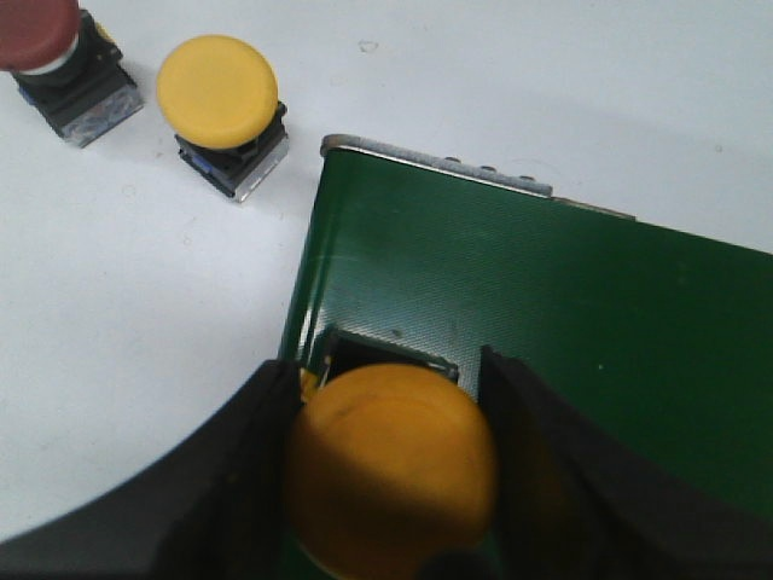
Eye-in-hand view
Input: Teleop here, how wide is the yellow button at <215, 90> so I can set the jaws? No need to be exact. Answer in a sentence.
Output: I'd estimate 4 centimeters.
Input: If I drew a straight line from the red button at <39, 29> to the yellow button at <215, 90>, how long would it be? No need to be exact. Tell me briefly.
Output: About 6 centimeters, straight-line.
